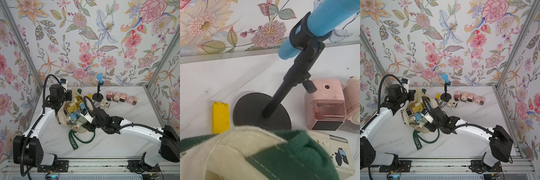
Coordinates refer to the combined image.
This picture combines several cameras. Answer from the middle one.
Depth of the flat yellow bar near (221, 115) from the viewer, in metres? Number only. 0.411
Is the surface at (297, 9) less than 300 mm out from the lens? No
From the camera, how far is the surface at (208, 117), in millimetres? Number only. 414
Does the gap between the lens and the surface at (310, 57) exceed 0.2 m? Yes
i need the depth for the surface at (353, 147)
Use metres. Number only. 0.520
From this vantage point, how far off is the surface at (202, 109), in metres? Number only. 0.419
